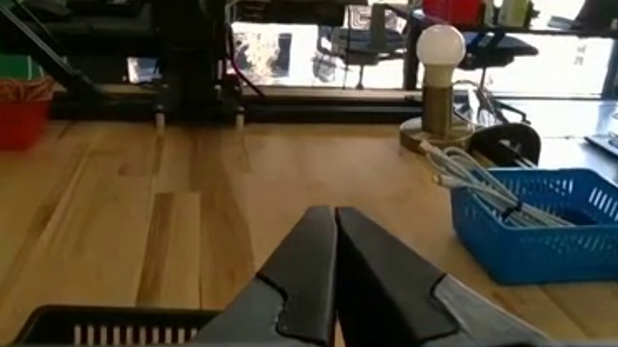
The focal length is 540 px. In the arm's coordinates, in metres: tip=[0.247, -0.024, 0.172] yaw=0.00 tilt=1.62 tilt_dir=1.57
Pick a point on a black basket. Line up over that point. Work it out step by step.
Black basket: pixel (72, 326)
Going straight down, the gripper lands: below the picture
Offset right in the picture ≈ -0.118 m
Offset up in the picture ≈ 0.143 m
Picture right, in the arm's axes = (cos(yaw), sin(yaw)) = (cos(0.00), sin(0.00)) = (1.000, 0.000)
Picture up, in the arm's axes = (-sin(yaw), cos(yaw)) = (0.000, 1.000)
Move = offset right × picture right + offset up × picture up = -0.118 × (1.000, 0.000) + 0.143 × (0.000, 1.000) = (-0.118, 0.143) m
Goal = tip + move = (0.247, -0.024) + (-0.118, 0.143) = (0.129, 0.119) m
Length of the move = √((-0.118)² + 0.143²) = 0.185 m
Already lined up (within 0.02 m)? 0.185 ≥ 0.02, so no
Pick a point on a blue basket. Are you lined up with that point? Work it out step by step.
Blue basket: pixel (595, 251)
Going straight down, the gripper lands: below the picture
Offset right in the picture ≈ 0.242 m
Offset up in the picture ≈ 0.277 m
Picture right, in the arm's axes = (cos(yaw), sin(yaw)) = (cos(0.00), sin(0.00)) = (1.000, 0.000)
Picture up, in the arm's axes = (-sin(yaw), cos(yaw)) = (0.000, 1.000)
Move = offset right × picture right + offset up × picture up = 0.242 × (1.000, 0.000) + 0.277 × (0.000, 1.000) = (0.242, 0.277) m
Goal = tip + move = (0.247, -0.024) + (0.242, 0.277) = (0.489, 0.253) m
Length of the move = √(0.242² + 0.277²) = 0.368 m
Lined up (within 0.02 m)? 0.368 ≥ 0.02, so no
